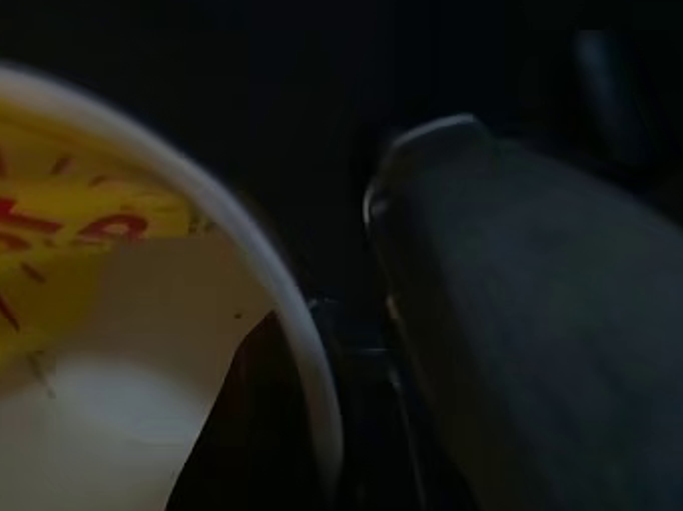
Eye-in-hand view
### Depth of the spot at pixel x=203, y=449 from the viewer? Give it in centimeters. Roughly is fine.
About 7 cm

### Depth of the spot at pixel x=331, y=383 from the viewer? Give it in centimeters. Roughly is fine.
About 8 cm

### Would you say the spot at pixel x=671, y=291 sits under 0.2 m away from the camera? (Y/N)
Y

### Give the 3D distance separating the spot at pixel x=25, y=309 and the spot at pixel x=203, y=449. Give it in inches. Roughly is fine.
About 2 in

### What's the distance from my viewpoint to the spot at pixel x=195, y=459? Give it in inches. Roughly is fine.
About 3 in

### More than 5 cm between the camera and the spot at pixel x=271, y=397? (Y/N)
Y

